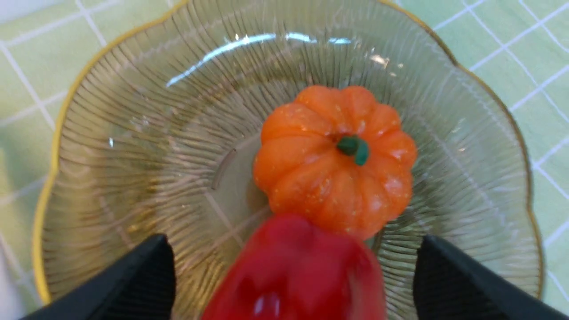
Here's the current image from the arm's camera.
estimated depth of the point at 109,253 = 21 centimetres
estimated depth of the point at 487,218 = 27 centimetres
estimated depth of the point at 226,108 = 24 centimetres
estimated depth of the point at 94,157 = 21 centimetres
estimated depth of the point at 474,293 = 9 centimetres
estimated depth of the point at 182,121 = 24 centimetres
